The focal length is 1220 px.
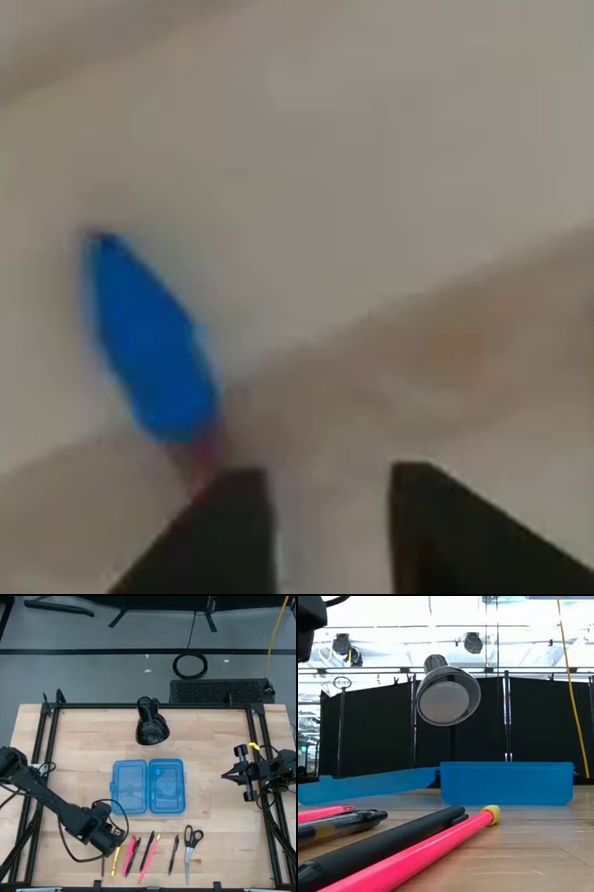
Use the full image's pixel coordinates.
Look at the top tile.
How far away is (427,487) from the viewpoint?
0.335 ft

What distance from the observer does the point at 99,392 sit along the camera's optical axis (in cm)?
14.9

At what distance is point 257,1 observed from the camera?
143mm

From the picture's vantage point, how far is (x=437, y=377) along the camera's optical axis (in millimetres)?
157

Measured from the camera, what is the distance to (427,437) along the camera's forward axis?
15.8 centimetres

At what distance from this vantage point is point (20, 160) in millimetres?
142

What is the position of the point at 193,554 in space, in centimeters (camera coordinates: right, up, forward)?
(-0.7, -1.8, 8.6)

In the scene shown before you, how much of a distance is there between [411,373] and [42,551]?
52 millimetres

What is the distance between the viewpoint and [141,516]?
0.154m

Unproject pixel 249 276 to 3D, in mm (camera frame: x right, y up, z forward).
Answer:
(-6, 3, 150)

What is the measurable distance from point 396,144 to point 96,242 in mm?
38

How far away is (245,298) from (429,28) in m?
0.039

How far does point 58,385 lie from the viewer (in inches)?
5.84
